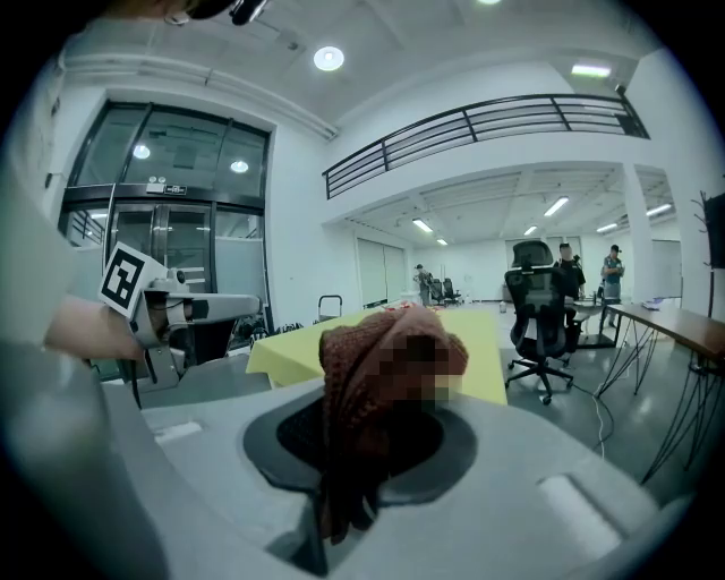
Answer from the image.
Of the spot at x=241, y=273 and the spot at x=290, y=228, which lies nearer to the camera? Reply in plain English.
The spot at x=241, y=273 sits closer.
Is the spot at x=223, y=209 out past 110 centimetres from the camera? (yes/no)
yes
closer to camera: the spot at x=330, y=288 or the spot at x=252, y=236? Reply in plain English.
The spot at x=252, y=236 is the nearer one.
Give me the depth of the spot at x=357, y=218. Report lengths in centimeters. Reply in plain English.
Roughly 412 centimetres.
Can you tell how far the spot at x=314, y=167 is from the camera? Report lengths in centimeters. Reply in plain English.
The depth is 334 centimetres.
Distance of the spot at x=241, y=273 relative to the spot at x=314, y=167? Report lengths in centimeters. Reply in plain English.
Somewhere around 283 centimetres.
